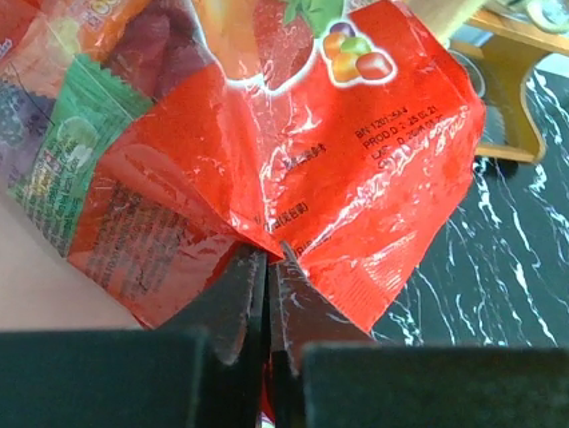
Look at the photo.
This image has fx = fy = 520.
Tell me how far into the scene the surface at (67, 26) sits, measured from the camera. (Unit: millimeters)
160 mm
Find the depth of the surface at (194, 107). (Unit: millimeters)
134 mm
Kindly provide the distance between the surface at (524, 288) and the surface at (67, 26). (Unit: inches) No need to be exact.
21 in
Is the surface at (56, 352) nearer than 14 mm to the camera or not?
no
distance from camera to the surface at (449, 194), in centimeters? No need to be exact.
19 cm
